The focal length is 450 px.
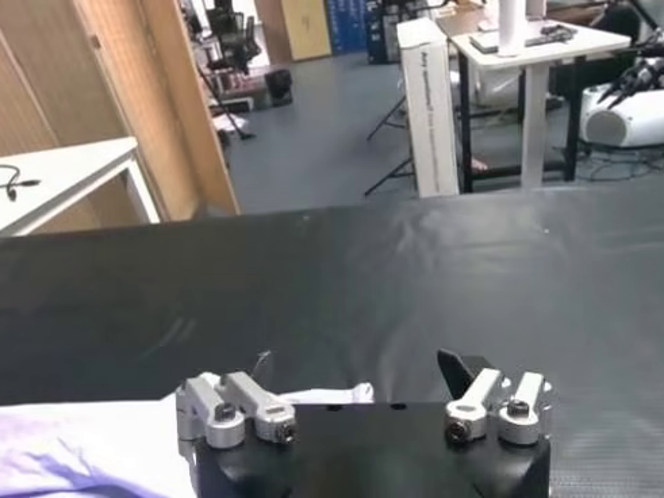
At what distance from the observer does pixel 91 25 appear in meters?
1.76

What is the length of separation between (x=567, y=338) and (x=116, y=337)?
0.41m

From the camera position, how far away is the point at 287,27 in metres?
6.72

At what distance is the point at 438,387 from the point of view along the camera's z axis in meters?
0.31

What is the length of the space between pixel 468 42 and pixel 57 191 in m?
1.22

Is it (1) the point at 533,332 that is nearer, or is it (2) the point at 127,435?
(2) the point at 127,435

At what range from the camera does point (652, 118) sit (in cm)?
221.0

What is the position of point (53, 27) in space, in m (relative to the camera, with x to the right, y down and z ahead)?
(-1.122, -0.890, 1.796)

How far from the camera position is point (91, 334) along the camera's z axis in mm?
452

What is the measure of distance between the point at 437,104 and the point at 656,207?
0.79 m

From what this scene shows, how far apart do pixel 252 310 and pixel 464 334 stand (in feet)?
0.66

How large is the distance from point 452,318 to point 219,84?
562.2 cm

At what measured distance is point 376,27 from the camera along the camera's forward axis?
596.5 centimetres

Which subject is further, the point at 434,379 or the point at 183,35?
the point at 183,35

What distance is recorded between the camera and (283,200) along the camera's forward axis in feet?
8.93

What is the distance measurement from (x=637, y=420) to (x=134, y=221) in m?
2.36

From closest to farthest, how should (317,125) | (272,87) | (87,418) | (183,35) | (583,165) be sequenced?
(87,418), (183,35), (583,165), (317,125), (272,87)

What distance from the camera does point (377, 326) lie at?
1.250 feet

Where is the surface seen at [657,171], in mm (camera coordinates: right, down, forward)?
(1549, -369, 2087)

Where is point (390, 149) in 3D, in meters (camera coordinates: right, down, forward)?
(0.403, -0.687, 3.090)

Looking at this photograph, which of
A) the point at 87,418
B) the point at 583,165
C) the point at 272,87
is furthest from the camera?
the point at 272,87

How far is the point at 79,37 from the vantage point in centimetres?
177.9

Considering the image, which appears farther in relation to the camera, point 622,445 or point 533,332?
point 533,332
